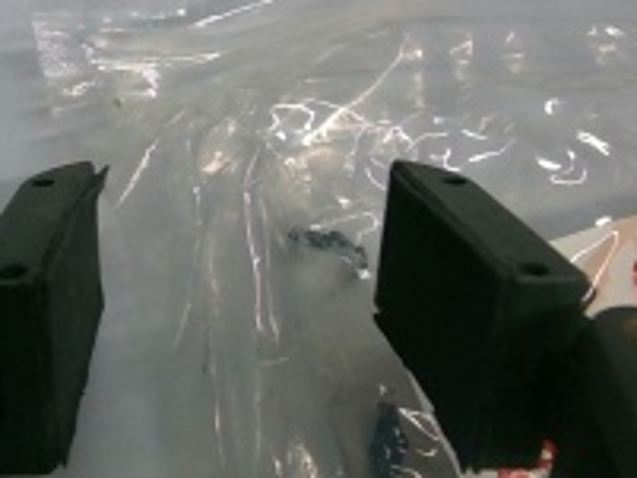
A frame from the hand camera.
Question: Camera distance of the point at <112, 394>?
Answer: That's 97 millimeters.

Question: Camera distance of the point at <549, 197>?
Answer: That's 152 millimeters.

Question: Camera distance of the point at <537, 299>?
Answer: That's 76 millimeters.

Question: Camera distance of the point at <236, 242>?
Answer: That's 114 millimeters.

